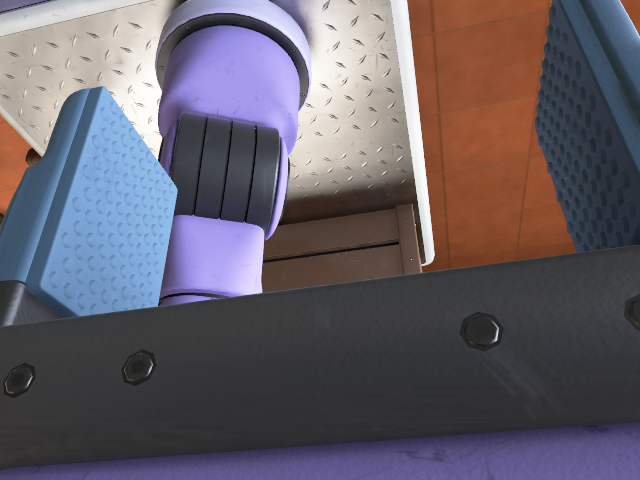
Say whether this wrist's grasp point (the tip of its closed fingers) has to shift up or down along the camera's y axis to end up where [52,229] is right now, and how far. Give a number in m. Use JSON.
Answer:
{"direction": "down", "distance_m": 0.029}

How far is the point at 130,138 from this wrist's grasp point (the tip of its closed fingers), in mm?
48

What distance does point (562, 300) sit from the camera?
0.204 ft

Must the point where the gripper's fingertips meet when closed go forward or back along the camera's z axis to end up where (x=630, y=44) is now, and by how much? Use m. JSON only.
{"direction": "back", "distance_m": 0.037}

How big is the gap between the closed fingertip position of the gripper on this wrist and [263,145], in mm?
410

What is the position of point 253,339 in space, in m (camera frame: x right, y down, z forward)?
(-0.008, 0.013, 0.069)

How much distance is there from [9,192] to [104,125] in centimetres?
263.0

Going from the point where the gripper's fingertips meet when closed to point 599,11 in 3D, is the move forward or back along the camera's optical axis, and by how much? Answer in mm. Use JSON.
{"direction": "back", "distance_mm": 31}

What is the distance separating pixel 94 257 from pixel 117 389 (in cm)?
4.5

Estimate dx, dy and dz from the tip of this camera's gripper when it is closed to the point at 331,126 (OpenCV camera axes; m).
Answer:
(0.014, -0.133, 0.655)

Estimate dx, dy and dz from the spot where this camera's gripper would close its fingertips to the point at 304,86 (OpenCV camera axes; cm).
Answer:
(-2.2, -15.9, 54.2)

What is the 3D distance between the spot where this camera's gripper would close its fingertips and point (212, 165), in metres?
0.40

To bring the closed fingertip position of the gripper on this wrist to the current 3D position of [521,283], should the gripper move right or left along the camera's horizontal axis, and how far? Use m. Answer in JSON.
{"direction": "right", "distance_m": 0.022}

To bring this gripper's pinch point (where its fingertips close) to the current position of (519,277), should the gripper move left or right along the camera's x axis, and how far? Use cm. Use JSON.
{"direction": "right", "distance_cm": 2.1}

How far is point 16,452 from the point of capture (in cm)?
6.7

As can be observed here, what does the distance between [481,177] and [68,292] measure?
2381 mm

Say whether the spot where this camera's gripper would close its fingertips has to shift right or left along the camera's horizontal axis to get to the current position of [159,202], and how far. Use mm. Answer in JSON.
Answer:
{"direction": "left", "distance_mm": 43}

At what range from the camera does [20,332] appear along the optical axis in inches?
3.06

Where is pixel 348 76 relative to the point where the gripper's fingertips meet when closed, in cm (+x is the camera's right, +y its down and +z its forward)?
(3.5, -18.3, 58.1)

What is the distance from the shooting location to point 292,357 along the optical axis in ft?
0.22
